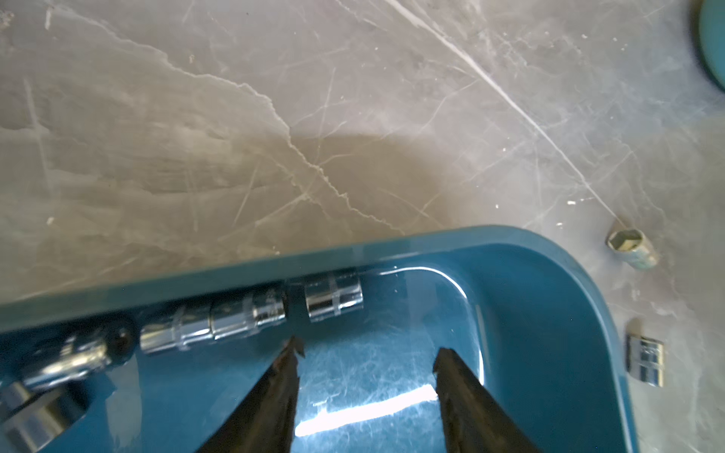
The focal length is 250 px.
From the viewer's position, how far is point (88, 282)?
110mm

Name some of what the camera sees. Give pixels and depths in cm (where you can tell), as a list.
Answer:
- end socket [333,301]: 11.1 cm
- box [391,248]

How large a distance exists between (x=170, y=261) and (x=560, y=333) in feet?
0.564

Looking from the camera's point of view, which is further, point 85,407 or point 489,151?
point 489,151

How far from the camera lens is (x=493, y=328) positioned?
14.0cm

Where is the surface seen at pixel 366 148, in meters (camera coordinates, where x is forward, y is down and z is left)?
(0.138, -0.036, -0.001)

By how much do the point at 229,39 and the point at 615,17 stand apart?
0.262 metres

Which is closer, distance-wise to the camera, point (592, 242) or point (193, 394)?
point (193, 394)

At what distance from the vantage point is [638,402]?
17.0 cm

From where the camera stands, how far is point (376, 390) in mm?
130

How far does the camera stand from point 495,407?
0.066 meters

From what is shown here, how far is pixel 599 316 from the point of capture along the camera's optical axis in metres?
0.088

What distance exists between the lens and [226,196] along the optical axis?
0.123m

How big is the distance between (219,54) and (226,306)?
0.370ft

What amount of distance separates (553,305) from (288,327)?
0.116 m

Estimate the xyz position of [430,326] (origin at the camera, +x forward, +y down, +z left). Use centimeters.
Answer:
(13.8, 5.5, -3.6)

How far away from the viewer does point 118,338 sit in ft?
0.326

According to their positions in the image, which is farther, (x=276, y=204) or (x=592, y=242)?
(x=592, y=242)
